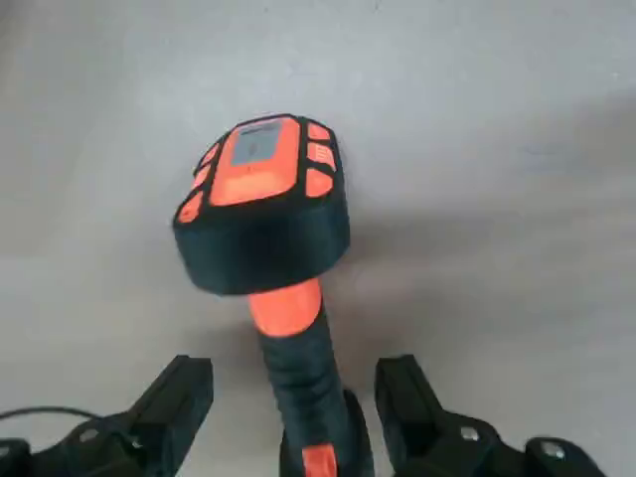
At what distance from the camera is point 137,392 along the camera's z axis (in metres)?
0.251

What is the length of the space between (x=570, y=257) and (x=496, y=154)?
0.258 feet

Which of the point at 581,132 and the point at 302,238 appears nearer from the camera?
the point at 302,238

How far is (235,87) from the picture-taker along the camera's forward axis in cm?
20.8

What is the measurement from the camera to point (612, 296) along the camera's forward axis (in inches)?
9.18

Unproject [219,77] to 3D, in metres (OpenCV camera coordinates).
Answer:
(-0.055, -0.090, 0.207)

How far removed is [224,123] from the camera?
21.2 centimetres

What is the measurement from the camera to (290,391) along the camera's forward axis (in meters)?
0.170

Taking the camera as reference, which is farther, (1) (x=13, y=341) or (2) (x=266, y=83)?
(1) (x=13, y=341)

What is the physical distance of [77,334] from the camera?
0.242m

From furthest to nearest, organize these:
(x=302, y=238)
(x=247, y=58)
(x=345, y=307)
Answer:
(x=345, y=307), (x=247, y=58), (x=302, y=238)

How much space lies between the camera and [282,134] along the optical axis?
178mm

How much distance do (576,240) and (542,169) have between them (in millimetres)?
49

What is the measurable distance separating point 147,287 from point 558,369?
10.41 inches

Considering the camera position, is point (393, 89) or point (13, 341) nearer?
point (393, 89)

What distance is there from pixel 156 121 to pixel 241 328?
0.131 metres

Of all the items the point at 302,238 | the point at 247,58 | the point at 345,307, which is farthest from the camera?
the point at 345,307

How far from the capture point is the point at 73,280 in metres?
0.234

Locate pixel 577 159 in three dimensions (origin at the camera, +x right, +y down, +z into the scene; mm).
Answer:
(145, -47, 215)

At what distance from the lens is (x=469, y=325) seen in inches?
9.37

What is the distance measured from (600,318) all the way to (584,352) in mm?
24

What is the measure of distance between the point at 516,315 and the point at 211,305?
7.42 inches

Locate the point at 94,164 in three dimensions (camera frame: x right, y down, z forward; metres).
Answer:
(-0.129, -0.045, 0.218)
